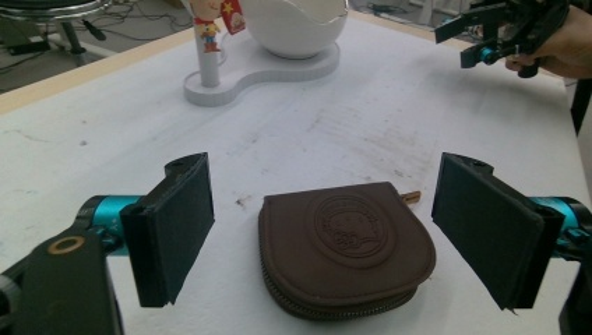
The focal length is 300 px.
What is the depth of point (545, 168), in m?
0.306
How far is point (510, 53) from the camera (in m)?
0.349
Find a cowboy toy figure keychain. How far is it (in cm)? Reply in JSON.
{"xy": [205, 17], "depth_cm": 27.0}
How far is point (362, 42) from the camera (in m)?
0.508
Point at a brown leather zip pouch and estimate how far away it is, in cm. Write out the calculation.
Position in the image: (348, 251)
Endpoints: (261, 263), (432, 242)
Size in the image = √((432 - 261)² + (263 - 242)²) = 172 px
Real size ≈ 10.8 cm
Depth = focal length × real size / size in the image = 300 × 10.8 / 172 = 18.8 cm
